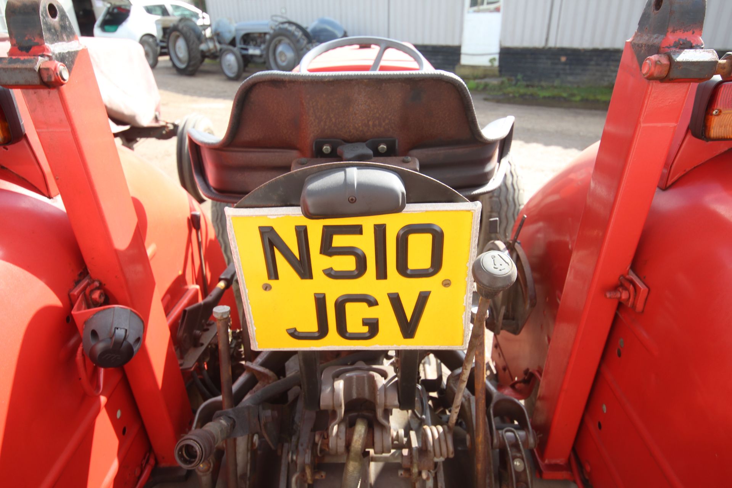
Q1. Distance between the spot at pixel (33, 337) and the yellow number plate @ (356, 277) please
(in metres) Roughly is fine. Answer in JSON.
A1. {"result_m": 0.38}

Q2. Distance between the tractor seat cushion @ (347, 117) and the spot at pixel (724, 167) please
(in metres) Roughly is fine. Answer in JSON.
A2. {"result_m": 0.47}

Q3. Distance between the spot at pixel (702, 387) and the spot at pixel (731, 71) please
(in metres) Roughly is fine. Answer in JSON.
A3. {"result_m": 0.35}

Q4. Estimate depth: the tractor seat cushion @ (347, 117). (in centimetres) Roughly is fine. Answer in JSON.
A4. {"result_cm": 79}

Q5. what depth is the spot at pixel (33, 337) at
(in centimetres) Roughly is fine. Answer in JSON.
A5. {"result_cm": 69}

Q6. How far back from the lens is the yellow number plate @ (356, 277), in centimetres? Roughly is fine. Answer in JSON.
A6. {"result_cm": 73}

